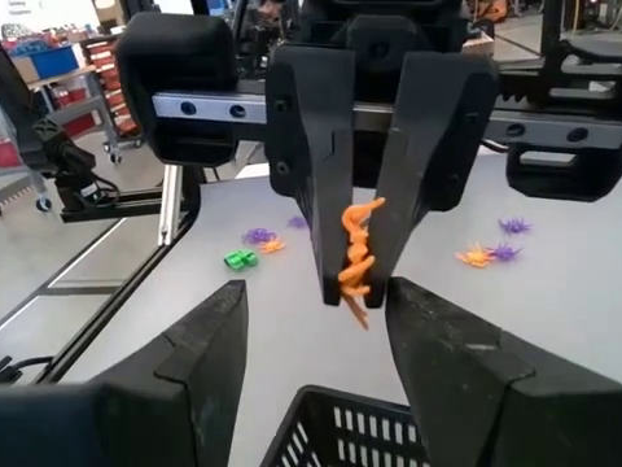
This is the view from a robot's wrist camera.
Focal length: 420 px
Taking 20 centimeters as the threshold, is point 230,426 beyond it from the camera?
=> Nope.
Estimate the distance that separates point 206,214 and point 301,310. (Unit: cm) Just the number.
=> 29.7
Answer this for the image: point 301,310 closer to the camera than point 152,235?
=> Yep.
